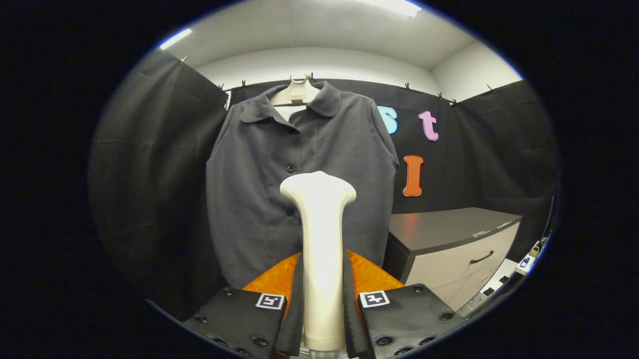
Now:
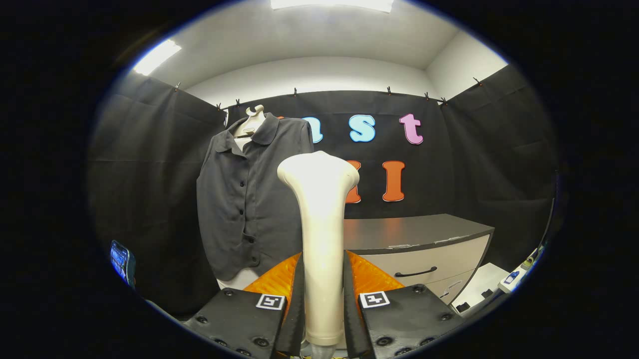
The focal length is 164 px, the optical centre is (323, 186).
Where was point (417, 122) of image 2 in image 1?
[433, 120]
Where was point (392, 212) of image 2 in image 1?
[411, 207]
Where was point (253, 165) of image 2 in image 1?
[309, 143]
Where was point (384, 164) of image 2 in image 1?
[405, 158]
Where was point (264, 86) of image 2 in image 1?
[274, 70]
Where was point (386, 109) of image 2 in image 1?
[406, 104]
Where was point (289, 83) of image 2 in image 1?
[301, 69]
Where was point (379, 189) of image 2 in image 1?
[400, 183]
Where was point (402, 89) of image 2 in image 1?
[416, 86]
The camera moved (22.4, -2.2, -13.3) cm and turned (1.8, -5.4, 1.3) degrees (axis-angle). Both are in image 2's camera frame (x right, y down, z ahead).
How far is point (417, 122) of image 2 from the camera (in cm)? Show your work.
Same point in image 1: (433, 120)
Lens distortion: too large to triangulate
Estimated depth ~ 108.9 cm
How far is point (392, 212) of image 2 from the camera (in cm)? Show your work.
Same point in image 1: (411, 207)
Lens distortion: too large to triangulate
Estimated depth ~ 110.4 cm
